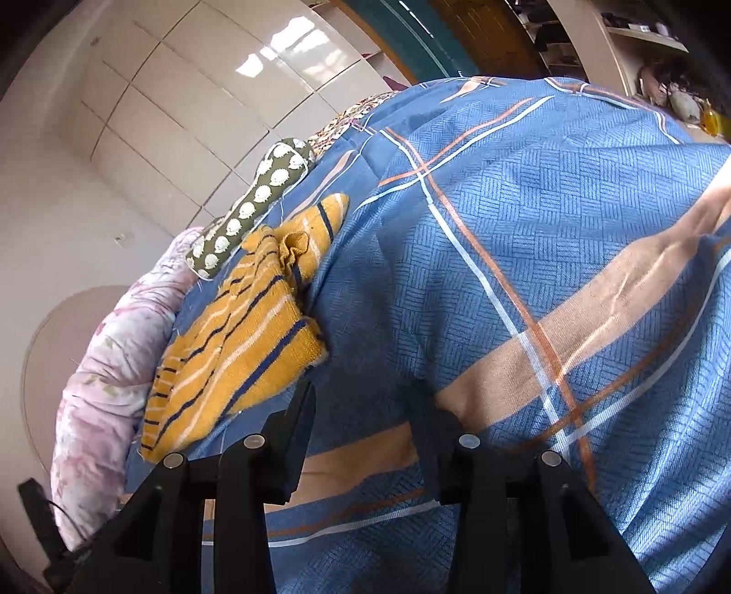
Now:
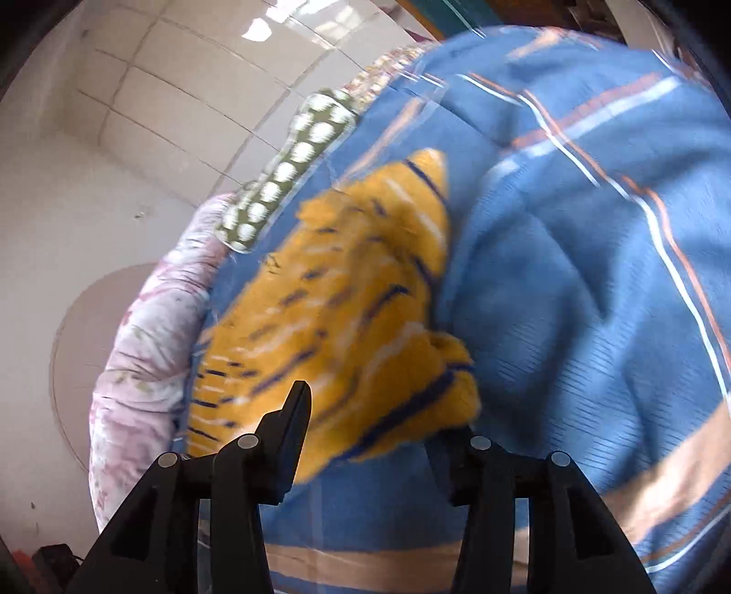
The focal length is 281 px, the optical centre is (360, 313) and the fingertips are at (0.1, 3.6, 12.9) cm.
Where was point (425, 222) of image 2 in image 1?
[311, 245]
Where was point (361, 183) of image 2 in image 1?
[291, 222]
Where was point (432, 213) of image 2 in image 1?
[319, 239]
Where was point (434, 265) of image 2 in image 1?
[308, 274]
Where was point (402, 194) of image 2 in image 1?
[306, 228]
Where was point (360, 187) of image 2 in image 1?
[289, 224]
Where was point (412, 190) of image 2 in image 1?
[314, 224]
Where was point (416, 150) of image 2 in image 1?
[330, 194]
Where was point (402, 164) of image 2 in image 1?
[317, 206]
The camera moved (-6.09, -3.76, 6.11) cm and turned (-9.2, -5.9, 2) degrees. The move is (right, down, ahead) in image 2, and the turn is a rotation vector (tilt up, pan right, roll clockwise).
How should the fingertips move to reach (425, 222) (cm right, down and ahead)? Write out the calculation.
Match in image 1: (311, 245)
Lens distortion: small
Without the rotation = (311, 245) rotated by (9.2, 5.9, -2) degrees = (335, 197)
Shift in x = 335 - 425 = -90 px
Pixels from centre = 335 - 360 = -25 px
Depth = (focal length * move right - pixels from centre * move ahead) / shift = (281 * (-6.09) - (-25) * 6.11) / (-90) = (-1711.29 - (-152.75)) / (-90) = -1558.54 / (-90) = 17.3 cm
Right of the camera ≈ 4.2 cm
Down from the camera ≈ -6.0 cm
From the fingertips = (right, down, depth) - fingertips = (4.2, -6.0, 17.3) - (0.1, 3.6, 12.9) = (4.1, -9.6, 4.4) cm
Between the fingers? no
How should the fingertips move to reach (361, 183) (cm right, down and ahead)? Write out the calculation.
Match in image 1: (291, 222)
Lens distortion: too large to triangulate
Depth ≈ 26.6 cm
Right of the camera ≈ 0.1 cm
Down from the camera ≈ -13.4 cm
From the fingertips = (right, down, depth) - fingertips = (0.1, -13.4, 26.6) - (0.1, 3.6, 12.9) = (0.0, -17.0, 13.7) cm
Between the fingers? no
